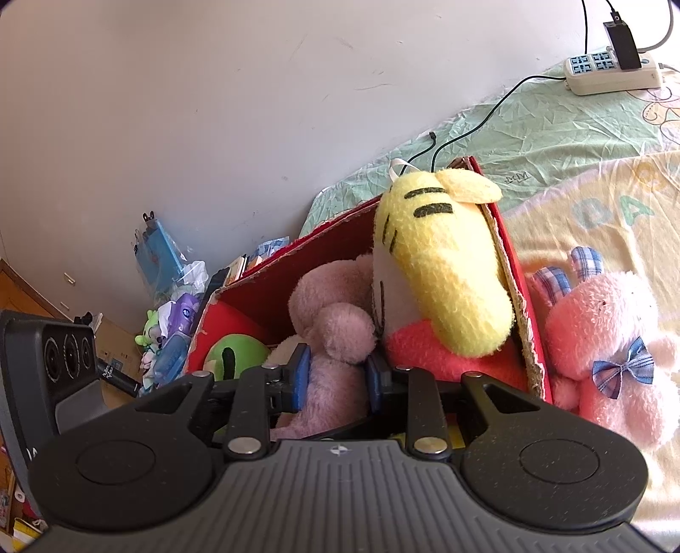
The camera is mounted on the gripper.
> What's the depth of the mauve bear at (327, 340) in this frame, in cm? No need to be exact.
about 13 cm
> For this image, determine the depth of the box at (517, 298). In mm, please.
about 107 mm
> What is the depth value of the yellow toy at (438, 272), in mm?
about 98 mm
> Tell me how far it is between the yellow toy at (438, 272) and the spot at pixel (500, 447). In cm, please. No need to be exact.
about 6 cm
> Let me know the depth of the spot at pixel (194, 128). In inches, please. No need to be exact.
about 23 in
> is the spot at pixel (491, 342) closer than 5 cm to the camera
no
